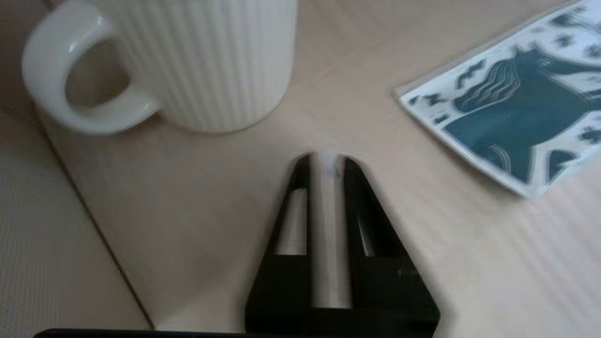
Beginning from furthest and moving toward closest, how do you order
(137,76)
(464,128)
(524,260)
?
1. (464,128)
2. (524,260)
3. (137,76)

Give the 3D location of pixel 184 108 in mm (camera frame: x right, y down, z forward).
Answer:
(-60, -33, 155)

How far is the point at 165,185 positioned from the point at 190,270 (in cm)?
4.5

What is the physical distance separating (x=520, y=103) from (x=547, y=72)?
3.9 cm

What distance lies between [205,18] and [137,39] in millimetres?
29

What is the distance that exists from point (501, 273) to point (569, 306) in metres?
0.04

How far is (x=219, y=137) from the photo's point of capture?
0.17 metres

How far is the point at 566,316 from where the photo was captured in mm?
158

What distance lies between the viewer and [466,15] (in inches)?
8.92

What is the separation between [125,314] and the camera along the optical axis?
139mm

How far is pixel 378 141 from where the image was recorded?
18.3 cm

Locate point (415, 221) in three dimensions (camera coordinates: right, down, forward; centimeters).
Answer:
(6.1, 2.6, 16.6)

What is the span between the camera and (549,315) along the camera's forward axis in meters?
0.16

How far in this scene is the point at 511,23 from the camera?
22.7cm

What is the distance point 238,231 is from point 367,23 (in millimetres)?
167

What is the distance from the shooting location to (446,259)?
0.16 meters

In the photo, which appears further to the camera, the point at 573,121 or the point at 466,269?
the point at 573,121

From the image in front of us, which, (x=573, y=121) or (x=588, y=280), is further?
(x=573, y=121)

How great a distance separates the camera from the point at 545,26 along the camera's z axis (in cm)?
22.6

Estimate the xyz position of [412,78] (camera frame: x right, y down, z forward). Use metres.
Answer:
(0.074, -0.064, 0.203)

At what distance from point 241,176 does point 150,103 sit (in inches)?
2.34

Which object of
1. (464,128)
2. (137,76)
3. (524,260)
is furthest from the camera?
(464,128)

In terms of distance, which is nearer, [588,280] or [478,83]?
[588,280]
